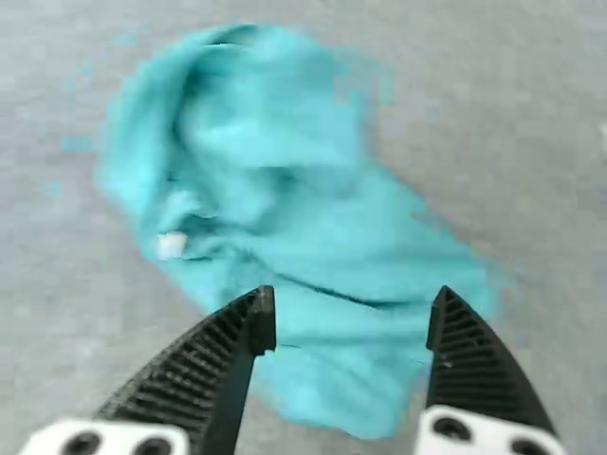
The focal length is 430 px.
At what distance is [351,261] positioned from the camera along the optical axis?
0.295 m

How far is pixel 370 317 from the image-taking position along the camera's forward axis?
290 millimetres

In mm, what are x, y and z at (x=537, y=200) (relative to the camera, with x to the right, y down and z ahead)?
(175, -16, 311)

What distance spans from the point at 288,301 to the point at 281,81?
152 millimetres

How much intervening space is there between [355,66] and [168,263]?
0.616ft

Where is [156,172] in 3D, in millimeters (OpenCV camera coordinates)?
(-91, -34, 288)

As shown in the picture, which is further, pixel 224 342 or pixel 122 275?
pixel 122 275

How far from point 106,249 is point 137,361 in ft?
0.246

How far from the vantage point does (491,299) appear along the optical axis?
302mm

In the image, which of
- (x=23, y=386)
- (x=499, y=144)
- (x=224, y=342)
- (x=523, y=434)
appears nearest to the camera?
(x=523, y=434)

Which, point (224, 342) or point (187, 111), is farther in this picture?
point (187, 111)

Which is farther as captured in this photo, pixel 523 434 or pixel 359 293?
pixel 359 293

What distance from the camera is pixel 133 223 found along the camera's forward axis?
28.4 cm

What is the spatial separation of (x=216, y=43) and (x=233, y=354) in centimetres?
25.2

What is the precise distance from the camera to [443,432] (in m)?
0.074

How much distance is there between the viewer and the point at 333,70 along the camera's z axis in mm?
306

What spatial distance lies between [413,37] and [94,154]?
0.237 metres

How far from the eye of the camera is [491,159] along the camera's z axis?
31.1cm

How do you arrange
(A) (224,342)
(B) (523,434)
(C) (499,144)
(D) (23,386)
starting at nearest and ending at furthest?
(B) (523,434), (A) (224,342), (D) (23,386), (C) (499,144)

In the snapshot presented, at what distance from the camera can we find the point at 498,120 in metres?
0.314

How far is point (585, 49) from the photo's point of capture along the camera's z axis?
326mm

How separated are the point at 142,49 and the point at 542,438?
0.307m

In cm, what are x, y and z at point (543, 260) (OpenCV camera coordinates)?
(17.8, 2.6, 30.8)
